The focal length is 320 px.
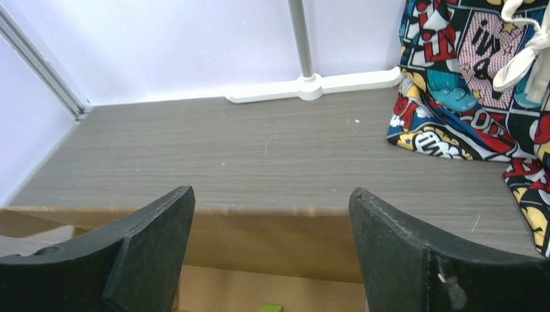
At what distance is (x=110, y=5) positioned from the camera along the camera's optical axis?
652 millimetres

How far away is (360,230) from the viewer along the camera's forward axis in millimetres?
128

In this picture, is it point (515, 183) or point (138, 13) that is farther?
point (138, 13)

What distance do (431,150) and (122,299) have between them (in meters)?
0.49

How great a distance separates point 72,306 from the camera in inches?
2.43

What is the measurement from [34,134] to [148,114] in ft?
1.03

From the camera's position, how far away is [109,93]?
2.777 feet

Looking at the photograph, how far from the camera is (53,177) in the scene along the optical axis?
0.68 m

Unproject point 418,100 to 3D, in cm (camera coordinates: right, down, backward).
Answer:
(24.8, -9.7, -54.0)

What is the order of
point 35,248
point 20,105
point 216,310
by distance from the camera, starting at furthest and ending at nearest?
point 20,105 > point 35,248 > point 216,310

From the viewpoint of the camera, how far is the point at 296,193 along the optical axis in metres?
0.50

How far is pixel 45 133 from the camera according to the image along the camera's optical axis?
0.83 meters

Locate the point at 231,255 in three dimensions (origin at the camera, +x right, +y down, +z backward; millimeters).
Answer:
(-47, 108, -342)

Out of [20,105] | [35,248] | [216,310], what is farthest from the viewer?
[20,105]

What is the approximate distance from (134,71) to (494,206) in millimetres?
783

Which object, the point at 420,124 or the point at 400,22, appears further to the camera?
the point at 400,22

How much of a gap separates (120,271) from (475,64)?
496mm

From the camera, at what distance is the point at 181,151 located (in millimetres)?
639

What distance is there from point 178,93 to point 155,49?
4.79 inches

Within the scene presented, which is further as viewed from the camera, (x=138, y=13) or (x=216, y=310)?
(x=138, y=13)

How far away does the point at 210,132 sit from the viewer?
0.66m

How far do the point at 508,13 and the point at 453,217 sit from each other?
0.811 feet

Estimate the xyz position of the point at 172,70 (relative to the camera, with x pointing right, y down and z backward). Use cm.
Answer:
(-24.3, -20.4, -74.6)
